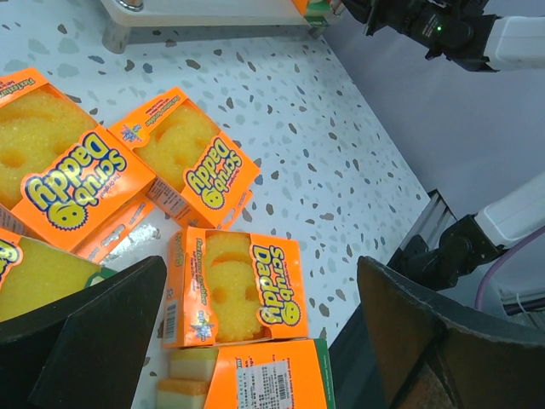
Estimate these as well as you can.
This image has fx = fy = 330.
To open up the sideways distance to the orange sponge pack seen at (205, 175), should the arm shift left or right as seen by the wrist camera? right
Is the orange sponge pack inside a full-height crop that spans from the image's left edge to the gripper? yes
